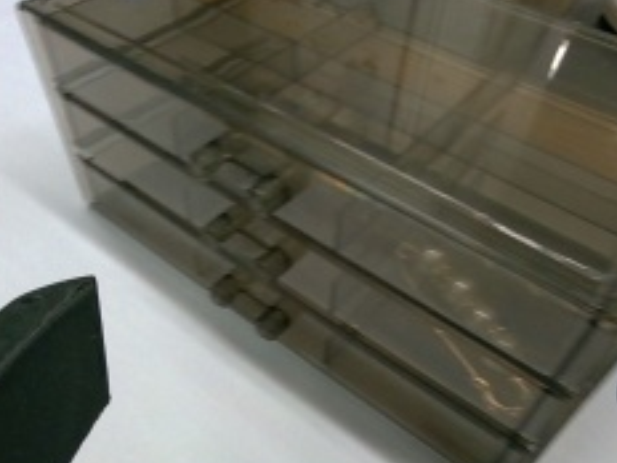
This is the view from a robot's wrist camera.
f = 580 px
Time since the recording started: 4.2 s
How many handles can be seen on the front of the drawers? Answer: Three handles
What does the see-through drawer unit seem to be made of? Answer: It seems to be made of smoky, tinted clear plastic.
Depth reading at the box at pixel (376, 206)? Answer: 157 millimeters.
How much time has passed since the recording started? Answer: 4.2 seconds have passed since the recording started.
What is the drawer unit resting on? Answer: On a white surface
